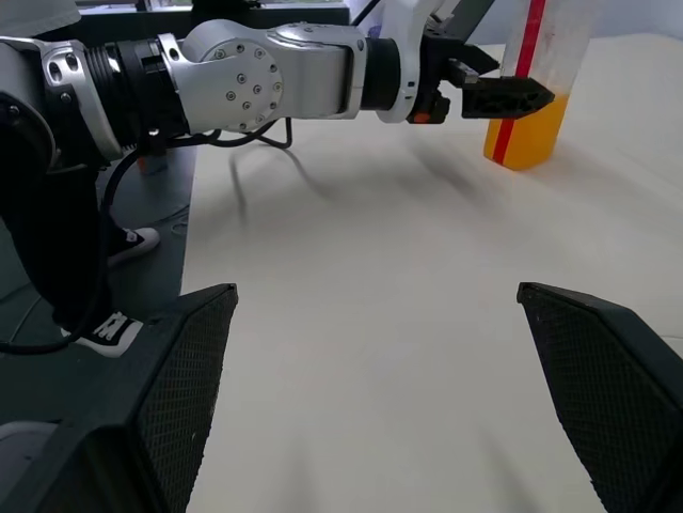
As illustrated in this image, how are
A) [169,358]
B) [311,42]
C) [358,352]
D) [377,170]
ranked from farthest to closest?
[377,170], [311,42], [358,352], [169,358]

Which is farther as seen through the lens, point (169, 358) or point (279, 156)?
point (279, 156)

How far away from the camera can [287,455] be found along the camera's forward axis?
17.4 cm

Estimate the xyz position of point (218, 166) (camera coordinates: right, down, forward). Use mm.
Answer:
(-107, -82, 378)

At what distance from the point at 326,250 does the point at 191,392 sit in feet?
0.688

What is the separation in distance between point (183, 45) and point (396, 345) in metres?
0.223

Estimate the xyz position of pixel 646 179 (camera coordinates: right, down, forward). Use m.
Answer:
(0.258, -0.066, 0.347)

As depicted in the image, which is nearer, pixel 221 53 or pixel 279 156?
pixel 221 53

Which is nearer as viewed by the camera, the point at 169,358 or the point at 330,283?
the point at 169,358

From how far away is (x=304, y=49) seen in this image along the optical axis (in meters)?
0.272

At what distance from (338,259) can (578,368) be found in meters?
0.200

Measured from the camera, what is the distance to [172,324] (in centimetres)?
7.4

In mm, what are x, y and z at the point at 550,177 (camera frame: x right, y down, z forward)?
(179, -67, 351)

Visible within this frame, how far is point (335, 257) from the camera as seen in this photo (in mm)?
275

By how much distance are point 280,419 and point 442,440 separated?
0.071 meters

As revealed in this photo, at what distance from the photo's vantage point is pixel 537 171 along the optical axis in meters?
0.359

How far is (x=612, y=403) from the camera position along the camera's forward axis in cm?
7.0

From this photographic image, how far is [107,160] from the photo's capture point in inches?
10.64

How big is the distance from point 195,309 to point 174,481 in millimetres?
29

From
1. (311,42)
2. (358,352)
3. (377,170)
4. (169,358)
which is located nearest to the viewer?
(169,358)

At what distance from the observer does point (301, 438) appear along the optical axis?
0.591ft

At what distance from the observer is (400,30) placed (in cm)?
28.8

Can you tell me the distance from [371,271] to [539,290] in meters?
0.168
